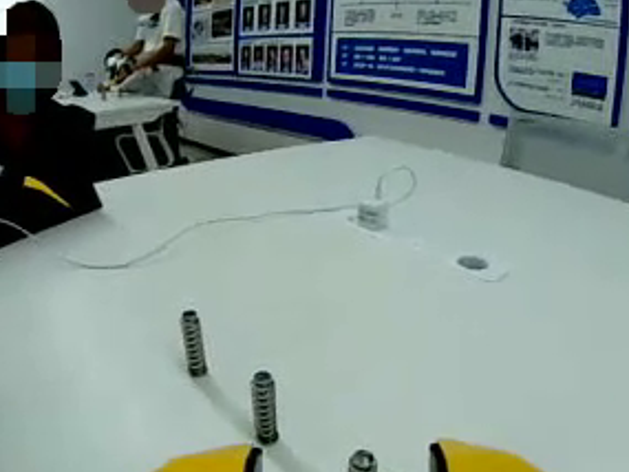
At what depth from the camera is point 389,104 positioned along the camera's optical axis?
2773 millimetres

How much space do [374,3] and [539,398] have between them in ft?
9.151

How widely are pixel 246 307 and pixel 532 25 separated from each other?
2161 mm

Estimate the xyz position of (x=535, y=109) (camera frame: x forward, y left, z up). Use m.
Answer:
(2.069, -1.092, 0.634)

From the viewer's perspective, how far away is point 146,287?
0.499 metres

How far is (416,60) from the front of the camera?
2523 millimetres

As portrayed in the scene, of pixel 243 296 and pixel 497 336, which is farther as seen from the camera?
pixel 243 296

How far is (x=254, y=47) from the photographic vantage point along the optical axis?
3.636 meters

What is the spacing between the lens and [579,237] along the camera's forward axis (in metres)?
0.669

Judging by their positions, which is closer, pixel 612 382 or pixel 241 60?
pixel 612 382

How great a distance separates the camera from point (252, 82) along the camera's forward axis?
148.59 inches

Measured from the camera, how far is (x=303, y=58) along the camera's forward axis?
3.228m

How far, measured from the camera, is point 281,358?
39.3 cm

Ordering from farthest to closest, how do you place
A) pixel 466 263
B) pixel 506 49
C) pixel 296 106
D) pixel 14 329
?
1. pixel 296 106
2. pixel 506 49
3. pixel 466 263
4. pixel 14 329

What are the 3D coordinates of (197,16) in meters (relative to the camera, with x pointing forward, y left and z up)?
(4.220, 1.211, 2.199)

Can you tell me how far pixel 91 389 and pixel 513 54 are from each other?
91.94 inches

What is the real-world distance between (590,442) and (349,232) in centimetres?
44.5

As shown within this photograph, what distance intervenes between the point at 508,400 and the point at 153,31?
3.073m

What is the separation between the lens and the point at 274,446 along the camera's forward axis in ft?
0.979

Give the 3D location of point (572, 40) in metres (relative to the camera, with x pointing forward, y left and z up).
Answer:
(1.804, -1.203, 0.924)

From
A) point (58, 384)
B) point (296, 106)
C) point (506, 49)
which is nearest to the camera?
point (58, 384)

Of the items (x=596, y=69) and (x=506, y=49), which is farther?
(x=506, y=49)

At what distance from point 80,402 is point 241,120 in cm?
393.5
